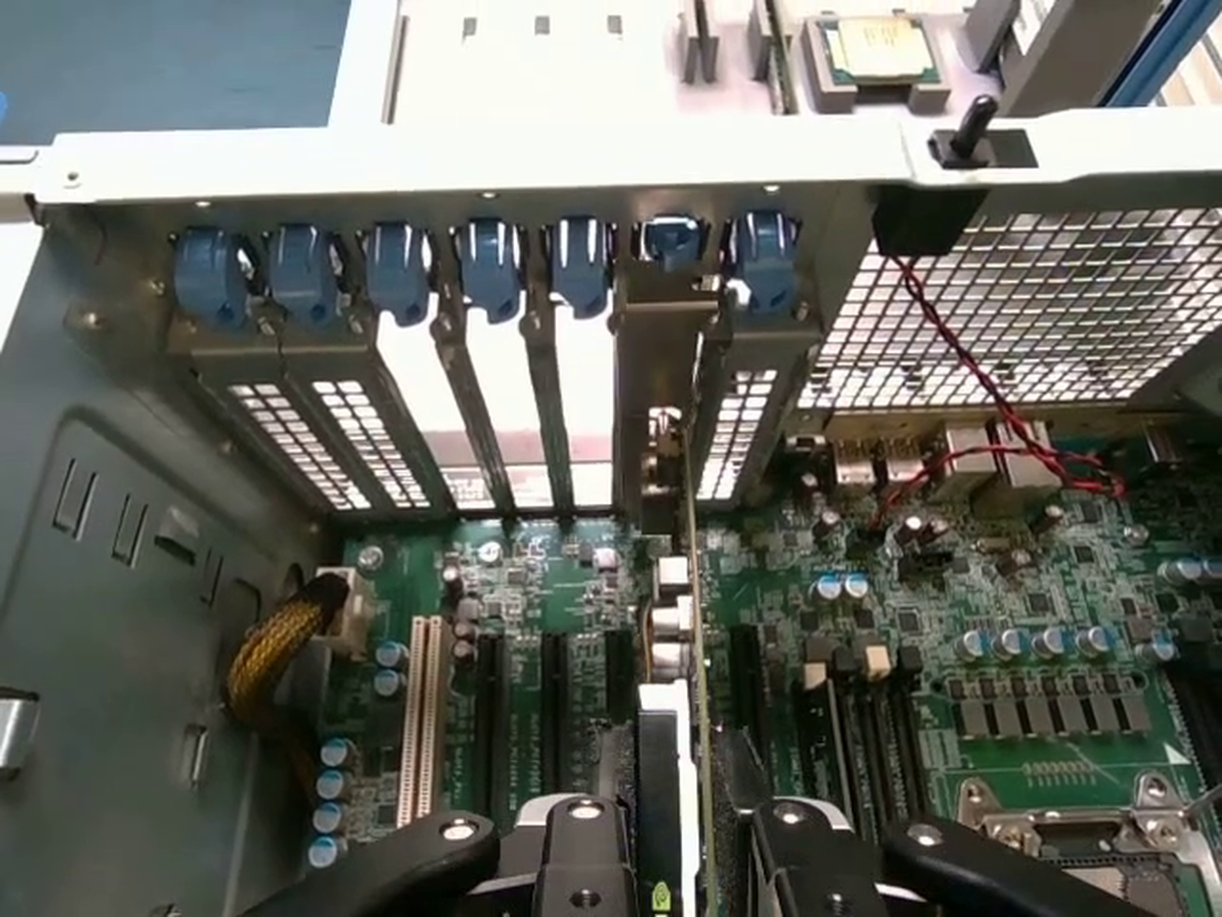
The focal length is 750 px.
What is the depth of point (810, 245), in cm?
17.2
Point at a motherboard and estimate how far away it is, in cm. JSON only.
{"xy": [1003, 673], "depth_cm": 24.5}
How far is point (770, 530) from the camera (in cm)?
26.6
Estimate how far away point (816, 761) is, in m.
0.23
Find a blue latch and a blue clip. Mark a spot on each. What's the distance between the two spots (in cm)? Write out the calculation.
Blue latch: at (396, 272), depth ≈ 16.0 cm
Blue clip: at (210, 285), depth ≈ 15.9 cm
Gap in the image plane ≈ 4.0 cm
Depth gap = 16.0 − 15.9 = 0.1 cm
Straight-line distance = √(gap in the image plane² + depth gap²) = √(4.0² + 0.1²) = 4.0 cm
